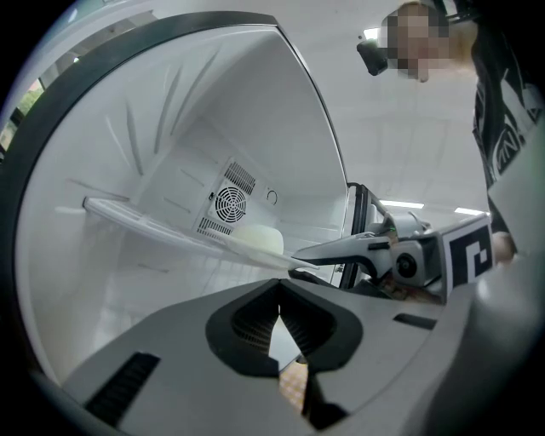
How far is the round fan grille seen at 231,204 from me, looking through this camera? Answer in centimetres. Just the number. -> 28.5
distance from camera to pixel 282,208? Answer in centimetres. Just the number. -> 42.4
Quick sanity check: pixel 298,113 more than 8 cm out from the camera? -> Yes
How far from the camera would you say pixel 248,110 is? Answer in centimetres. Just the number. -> 18.8
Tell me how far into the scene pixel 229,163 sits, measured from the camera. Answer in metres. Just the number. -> 0.275
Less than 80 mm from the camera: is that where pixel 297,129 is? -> No
